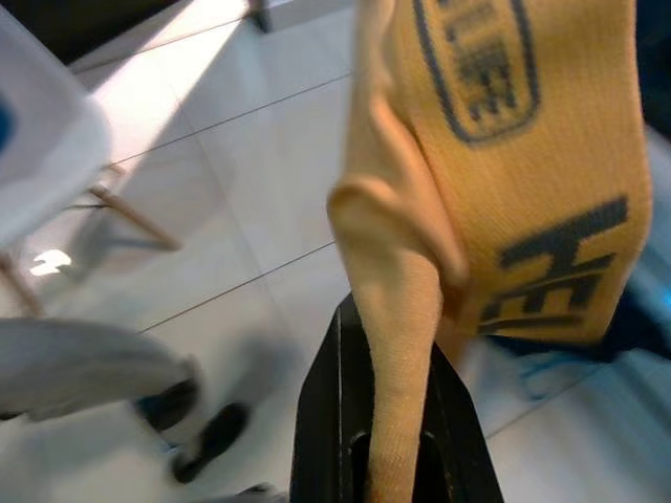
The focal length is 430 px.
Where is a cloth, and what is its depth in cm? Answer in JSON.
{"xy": [405, 345], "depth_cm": 6.8}
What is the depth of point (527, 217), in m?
0.080
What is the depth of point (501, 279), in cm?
8.8
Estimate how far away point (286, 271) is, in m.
0.984
